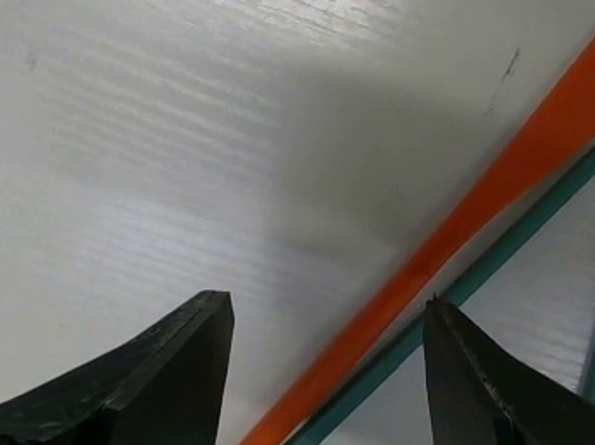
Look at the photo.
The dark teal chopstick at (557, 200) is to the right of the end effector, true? yep
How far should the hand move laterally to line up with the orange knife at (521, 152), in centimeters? right 4.5 cm
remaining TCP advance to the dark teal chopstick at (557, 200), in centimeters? 2.3 cm
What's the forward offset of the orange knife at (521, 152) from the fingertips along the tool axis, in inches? 1.2 in
